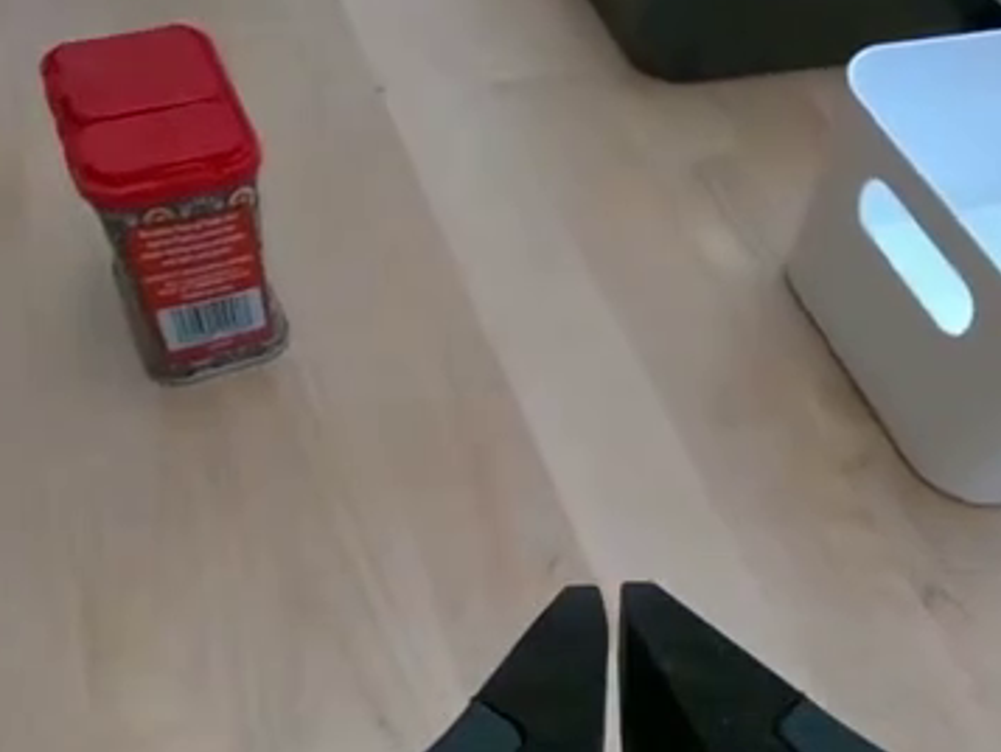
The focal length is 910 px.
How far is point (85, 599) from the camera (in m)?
0.250
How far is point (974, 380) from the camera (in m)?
0.263
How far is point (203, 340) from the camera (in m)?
0.279
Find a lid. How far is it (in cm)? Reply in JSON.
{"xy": [161, 141], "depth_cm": 23.4}
